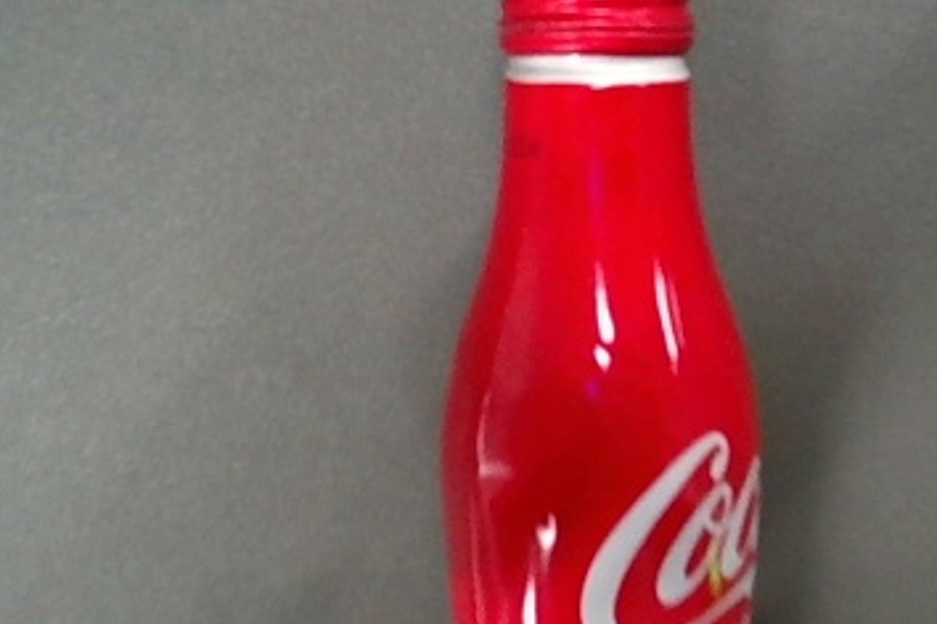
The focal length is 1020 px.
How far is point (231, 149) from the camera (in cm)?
17.4
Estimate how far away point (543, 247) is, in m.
0.14
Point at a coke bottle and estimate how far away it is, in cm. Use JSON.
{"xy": [604, 501], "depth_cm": 13.6}
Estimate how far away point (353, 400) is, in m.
0.19
